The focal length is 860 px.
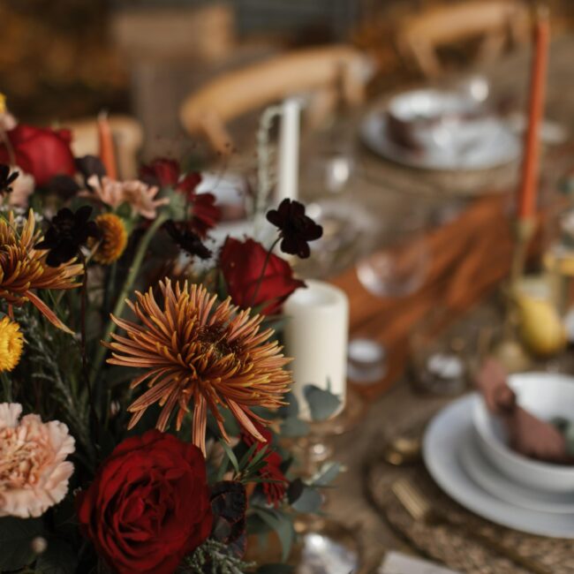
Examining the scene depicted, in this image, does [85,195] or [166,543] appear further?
[85,195]

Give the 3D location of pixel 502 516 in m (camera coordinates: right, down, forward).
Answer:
(0.19, 0.20, 0.74)

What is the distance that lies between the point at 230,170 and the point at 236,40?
9.68 feet

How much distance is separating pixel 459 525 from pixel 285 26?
12.7 feet

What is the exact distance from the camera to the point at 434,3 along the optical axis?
4.16 meters

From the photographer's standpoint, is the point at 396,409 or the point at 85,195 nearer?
the point at 85,195

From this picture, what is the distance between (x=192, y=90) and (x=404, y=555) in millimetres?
2142

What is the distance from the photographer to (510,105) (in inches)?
62.1

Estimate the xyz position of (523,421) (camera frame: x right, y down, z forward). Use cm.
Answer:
(21, 12, 75)

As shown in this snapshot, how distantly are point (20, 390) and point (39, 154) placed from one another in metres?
0.19

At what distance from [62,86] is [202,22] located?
104cm

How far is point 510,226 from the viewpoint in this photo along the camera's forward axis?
0.98 metres

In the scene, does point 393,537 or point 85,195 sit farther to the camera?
point 393,537

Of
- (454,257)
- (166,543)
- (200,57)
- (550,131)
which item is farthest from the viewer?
(200,57)

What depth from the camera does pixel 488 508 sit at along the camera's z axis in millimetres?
750

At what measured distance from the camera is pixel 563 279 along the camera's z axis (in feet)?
3.36

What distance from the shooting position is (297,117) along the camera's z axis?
0.81m

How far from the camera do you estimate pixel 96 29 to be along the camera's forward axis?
438 centimetres

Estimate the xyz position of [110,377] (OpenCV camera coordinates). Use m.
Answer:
(-0.11, 0.06, 0.53)

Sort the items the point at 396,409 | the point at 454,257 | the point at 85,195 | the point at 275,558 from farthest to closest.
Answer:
1. the point at 454,257
2. the point at 396,409
3. the point at 275,558
4. the point at 85,195

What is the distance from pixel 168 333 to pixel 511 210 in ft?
2.29

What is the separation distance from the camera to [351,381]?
0.95 m

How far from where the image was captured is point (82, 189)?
0.62 meters
